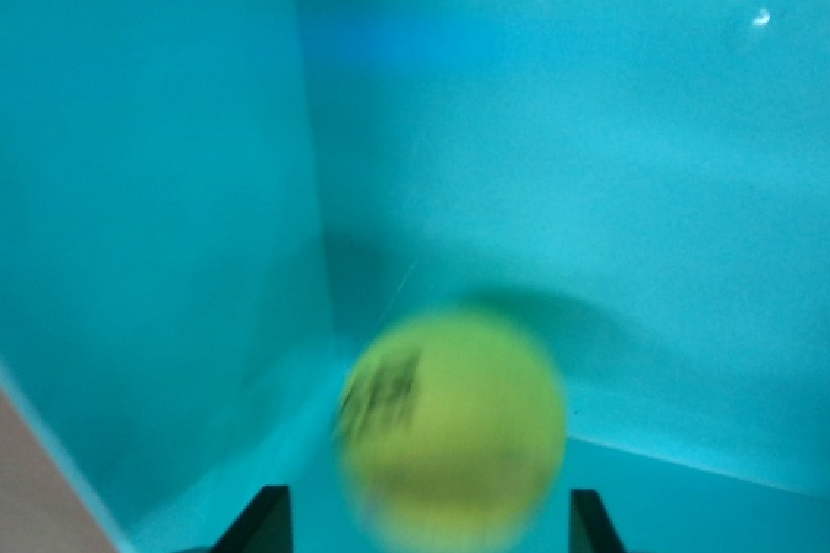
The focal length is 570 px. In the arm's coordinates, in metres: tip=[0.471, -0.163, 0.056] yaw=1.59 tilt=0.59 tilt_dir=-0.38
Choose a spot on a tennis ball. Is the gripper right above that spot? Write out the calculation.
Tennis ball: at (455, 433)
Where the gripper would land: (437, 501)
Offset right in the picture ≈ 0.002 m
Offset up in the picture ≈ 0.015 m
Picture right, in the arm's axes = (cos(yaw), sin(yaw)) = (cos(1.59), sin(1.59)) = (-0.019, 1.000)
Picture up, in the arm's axes = (-sin(yaw), cos(yaw)) = (-1.000, -0.019)
Move = offset right · picture right + offset up · picture up = 0.002 · (-0.019, 1.000) + 0.015 · (-1.000, -0.019) = (-0.015, 0.002) m
New position = tip + move = (0.471, -0.163) + (-0.015, 0.002) = (0.456, -0.161) m
Distance to move = √((-0.015)² + 0.002²) = 0.015 m
Lined up (within 0.02 m)? 0.015 < 0.02, so yes
